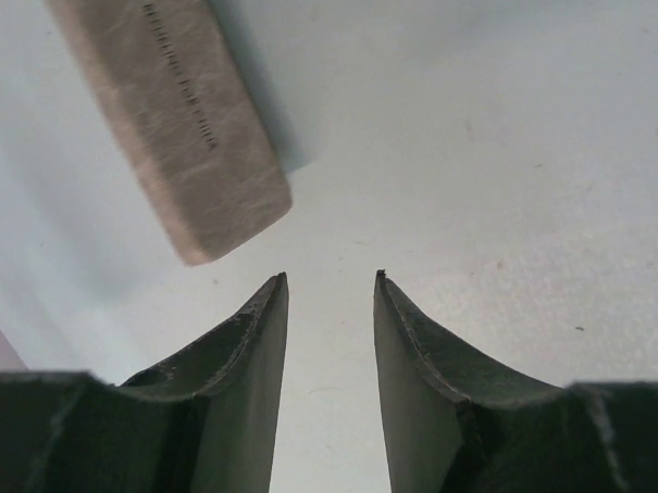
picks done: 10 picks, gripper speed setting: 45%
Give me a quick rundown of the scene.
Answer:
A grey-brown block-shaped object with a line of dark marks lies on a pale, slightly speckled surface. Two dark gripper fingers come in from the bottom, open with nothing between them. The rest of the surface in view looks mostly clear.
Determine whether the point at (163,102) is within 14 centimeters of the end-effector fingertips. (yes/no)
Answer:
yes
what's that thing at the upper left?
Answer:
It's a grey-brown, block-shaped object with a row of dark marks along it.
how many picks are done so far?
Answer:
10 picks are done.
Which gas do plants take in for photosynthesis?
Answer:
Carbon dioxide
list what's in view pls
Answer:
A grey-brown block-shaped object, a pale marked surface, and two dark gripper fingers.
